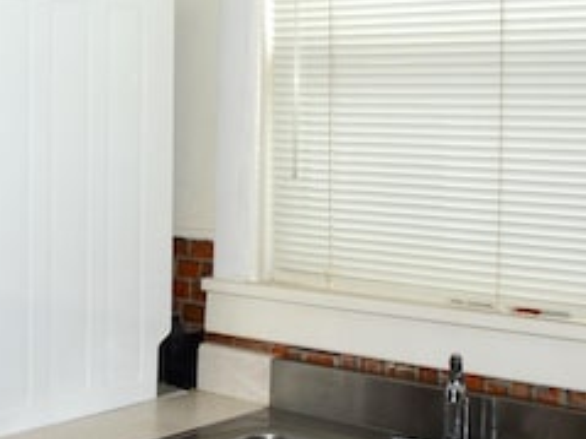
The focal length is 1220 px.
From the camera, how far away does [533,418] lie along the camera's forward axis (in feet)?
7.78

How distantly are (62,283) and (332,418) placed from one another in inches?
24.8

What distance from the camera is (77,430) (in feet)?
8.06

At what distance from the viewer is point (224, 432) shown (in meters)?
2.49

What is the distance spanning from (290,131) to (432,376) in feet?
2.02

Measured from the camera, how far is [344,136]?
2.67m

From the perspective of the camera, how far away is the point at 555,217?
2411 millimetres

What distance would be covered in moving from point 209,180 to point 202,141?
0.30 ft

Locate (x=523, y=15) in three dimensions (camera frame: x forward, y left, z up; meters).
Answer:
(2.41, -0.44, 0.39)

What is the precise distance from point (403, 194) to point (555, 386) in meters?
0.49

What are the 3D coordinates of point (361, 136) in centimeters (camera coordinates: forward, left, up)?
(265, -14, 18)

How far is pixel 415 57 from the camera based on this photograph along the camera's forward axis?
255cm

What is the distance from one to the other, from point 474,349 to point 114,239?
765 millimetres

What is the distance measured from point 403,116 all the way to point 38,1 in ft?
2.60

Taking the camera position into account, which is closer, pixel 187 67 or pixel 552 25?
pixel 552 25

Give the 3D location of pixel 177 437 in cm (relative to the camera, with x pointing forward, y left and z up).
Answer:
(243, 23, -43)

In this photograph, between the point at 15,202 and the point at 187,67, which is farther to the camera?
the point at 187,67

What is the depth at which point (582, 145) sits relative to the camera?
93.2 inches

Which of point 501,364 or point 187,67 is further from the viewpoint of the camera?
point 187,67

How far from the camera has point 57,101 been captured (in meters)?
2.41

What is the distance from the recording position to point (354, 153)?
105 inches
